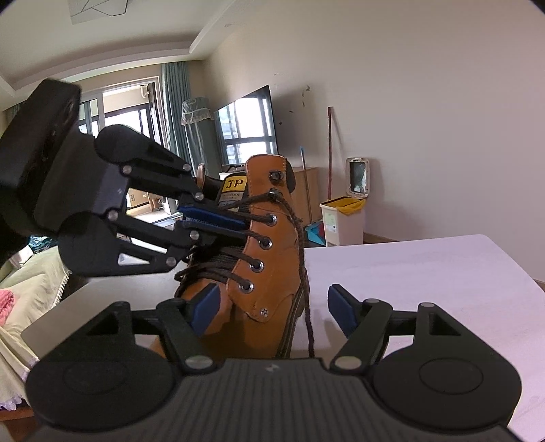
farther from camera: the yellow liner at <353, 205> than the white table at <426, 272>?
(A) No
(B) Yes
(B)
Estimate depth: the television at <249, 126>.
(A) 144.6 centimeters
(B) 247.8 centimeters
(B)
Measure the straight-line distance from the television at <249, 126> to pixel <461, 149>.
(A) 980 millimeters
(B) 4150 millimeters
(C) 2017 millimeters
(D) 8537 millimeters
(C)
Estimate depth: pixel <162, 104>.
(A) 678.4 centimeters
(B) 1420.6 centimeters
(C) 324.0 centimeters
(C)
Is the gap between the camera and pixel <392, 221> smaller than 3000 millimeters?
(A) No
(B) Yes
(B)
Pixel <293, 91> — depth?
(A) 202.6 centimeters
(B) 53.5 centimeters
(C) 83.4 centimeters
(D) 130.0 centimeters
(A)
